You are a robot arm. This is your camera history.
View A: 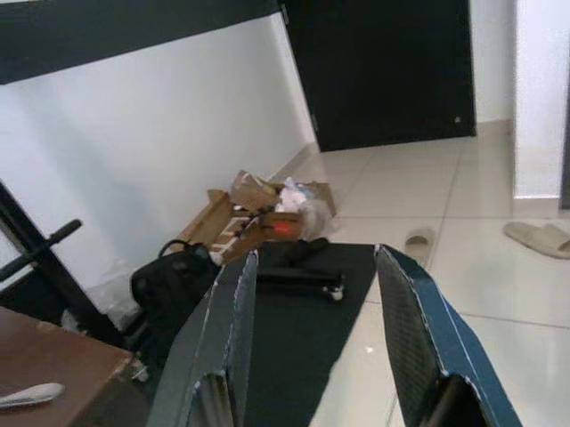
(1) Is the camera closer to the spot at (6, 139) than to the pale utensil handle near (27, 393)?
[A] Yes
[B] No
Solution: B
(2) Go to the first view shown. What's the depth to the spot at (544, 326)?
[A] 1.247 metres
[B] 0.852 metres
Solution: B
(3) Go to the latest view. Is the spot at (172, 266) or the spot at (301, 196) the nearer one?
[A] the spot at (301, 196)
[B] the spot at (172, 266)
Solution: B
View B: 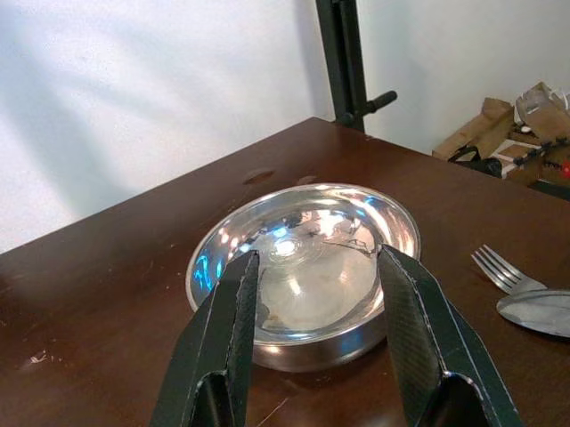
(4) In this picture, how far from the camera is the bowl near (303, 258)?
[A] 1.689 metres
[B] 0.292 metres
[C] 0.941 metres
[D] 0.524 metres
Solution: B
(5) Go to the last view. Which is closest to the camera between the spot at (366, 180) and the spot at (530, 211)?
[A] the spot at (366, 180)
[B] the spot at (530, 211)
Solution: B
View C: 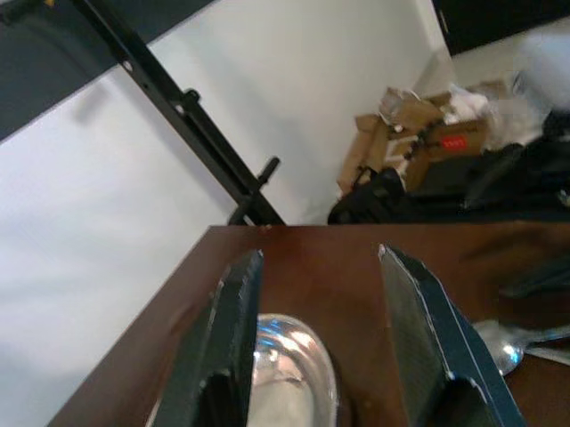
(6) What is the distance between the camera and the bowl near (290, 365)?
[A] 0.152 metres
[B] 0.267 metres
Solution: B
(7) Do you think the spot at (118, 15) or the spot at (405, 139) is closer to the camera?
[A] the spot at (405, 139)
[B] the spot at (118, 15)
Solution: B
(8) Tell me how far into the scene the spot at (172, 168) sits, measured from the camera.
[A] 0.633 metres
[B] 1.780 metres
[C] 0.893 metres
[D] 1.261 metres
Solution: C
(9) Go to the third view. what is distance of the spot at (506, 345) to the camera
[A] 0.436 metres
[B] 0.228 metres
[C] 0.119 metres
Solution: B
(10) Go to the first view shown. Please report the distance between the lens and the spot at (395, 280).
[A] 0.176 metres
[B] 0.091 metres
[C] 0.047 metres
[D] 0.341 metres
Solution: B
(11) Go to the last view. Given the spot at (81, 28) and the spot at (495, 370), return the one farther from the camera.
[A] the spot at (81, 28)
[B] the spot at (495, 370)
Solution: A
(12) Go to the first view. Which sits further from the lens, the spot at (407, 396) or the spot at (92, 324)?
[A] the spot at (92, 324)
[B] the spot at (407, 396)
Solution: A
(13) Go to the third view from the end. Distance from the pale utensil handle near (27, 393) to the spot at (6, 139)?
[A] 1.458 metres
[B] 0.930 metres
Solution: B
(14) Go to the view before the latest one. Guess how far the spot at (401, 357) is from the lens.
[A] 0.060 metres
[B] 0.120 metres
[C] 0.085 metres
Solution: C
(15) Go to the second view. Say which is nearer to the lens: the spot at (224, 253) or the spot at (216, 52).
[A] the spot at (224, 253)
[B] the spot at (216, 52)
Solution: A
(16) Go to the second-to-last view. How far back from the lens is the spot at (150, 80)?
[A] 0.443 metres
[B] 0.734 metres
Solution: B
